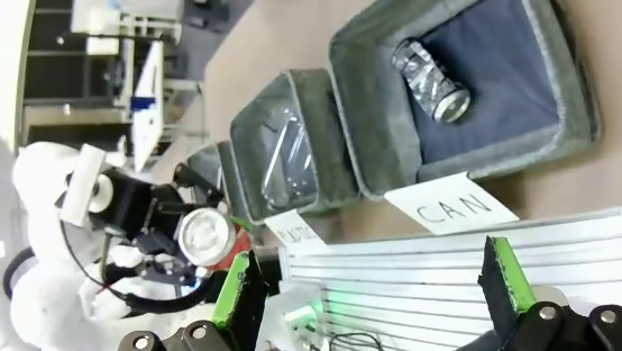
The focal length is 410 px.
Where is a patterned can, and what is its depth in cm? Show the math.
Position in the image: (430, 81)
Opposite edges: (395, 49), (461, 117)
Size in pixels = √((461 - 395)² + (117 - 49)²) = 95 px
True size ≈ 11.6 cm
Distance = focal length × true size / size in pixels = 410 × 11.6 / 95 = 50.1 cm
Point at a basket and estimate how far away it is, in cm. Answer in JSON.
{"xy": [561, 50], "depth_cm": 31.6}
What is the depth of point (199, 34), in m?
3.723
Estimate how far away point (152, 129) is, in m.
2.040
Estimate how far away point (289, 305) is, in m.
1.029
